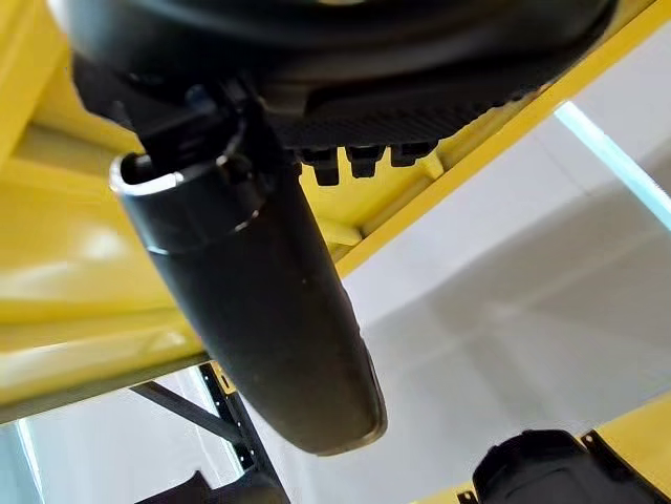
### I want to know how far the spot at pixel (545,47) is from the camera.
45 millimetres

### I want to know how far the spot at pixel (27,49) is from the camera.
107 millimetres

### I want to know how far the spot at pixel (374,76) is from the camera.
49 millimetres

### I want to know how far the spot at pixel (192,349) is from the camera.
570 millimetres

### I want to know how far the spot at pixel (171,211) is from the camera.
53 millimetres

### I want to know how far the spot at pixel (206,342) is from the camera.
69 millimetres

